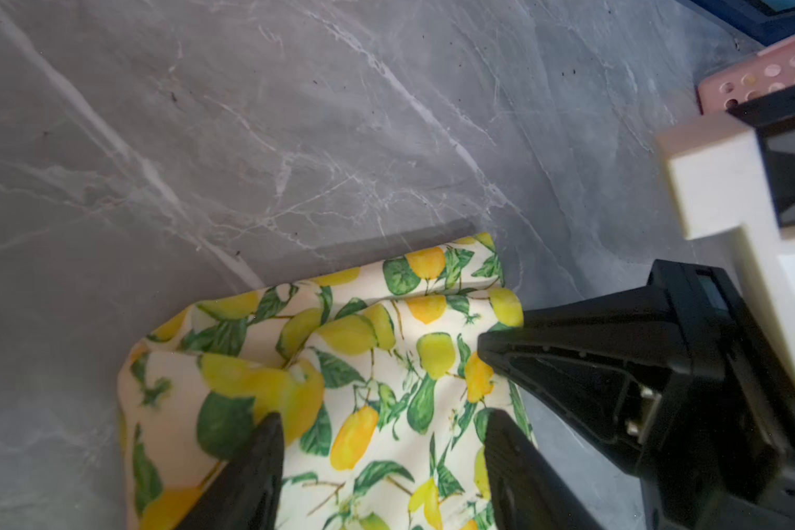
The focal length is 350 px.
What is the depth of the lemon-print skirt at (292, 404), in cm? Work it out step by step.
Actual span ≈ 16.1 cm
Endpoints: (119, 416), (516, 389)
Span in the image = √((516 - 119)² + (416 - 389)²) = 398 px
Depth = focal length × actual span / span in the image = 350 × 16.1 / 398 = 14.2 cm
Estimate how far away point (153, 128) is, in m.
0.135
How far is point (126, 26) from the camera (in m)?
0.135
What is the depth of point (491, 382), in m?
0.172
